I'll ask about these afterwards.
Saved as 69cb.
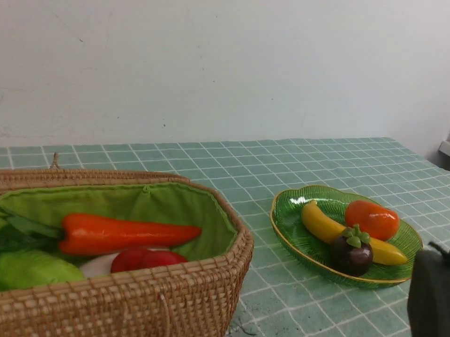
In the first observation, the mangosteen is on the right.
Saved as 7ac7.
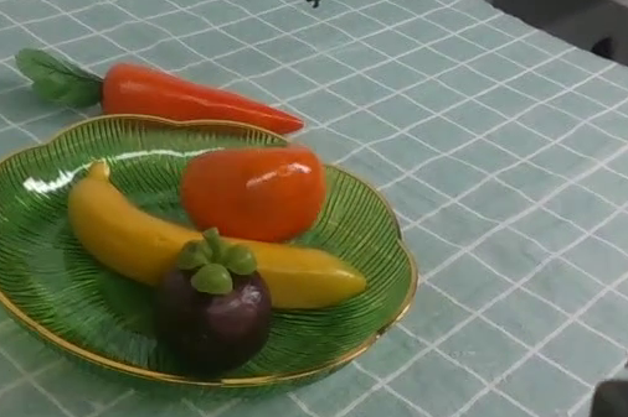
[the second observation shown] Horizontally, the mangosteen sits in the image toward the left.
